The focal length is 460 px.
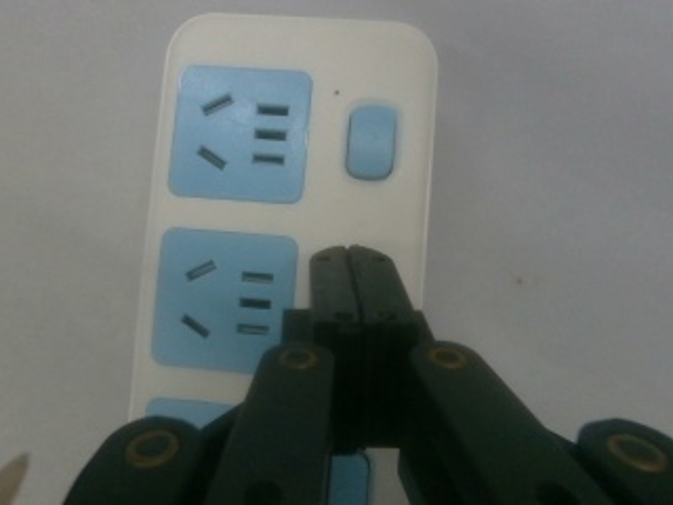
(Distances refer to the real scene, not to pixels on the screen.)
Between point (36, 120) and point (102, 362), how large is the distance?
0.081m

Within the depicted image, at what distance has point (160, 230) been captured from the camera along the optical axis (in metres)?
0.111

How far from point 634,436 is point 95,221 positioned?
0.471ft

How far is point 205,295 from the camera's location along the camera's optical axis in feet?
0.360

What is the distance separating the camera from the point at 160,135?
0.113 meters

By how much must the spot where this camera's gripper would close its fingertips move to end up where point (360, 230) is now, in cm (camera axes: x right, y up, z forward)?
(0.4, 1.2, -0.4)

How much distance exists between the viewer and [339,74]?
111mm

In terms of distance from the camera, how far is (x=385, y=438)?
80 millimetres

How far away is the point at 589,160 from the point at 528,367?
6.5 cm

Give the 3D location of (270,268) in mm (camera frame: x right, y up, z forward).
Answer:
(-16, -4, 109)

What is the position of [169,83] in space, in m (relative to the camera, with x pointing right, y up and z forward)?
(-0.043, 0.044, 0.115)

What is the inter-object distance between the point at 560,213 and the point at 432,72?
64 mm

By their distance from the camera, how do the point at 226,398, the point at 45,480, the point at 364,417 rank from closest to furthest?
the point at 364,417 → the point at 226,398 → the point at 45,480

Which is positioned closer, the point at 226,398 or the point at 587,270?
the point at 226,398

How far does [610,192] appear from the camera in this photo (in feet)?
0.472

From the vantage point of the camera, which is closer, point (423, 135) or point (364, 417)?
point (364, 417)

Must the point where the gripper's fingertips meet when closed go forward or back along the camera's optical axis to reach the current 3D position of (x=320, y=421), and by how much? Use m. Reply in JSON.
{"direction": "back", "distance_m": 0.055}

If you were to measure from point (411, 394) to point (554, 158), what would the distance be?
10.4cm

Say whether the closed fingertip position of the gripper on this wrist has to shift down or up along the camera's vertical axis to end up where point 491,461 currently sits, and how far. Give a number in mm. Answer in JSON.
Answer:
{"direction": "down", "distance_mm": 17}

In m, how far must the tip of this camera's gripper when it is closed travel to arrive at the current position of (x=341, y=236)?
0.011

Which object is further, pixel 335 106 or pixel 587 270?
pixel 587 270

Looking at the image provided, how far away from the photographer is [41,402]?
0.138 metres

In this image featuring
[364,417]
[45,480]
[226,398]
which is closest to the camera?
[364,417]

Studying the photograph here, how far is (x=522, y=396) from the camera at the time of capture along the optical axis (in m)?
0.141

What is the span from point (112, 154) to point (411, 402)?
122 mm

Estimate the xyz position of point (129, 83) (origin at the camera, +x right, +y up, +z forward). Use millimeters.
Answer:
(-67, 55, 142)

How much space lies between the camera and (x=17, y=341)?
0.454 feet
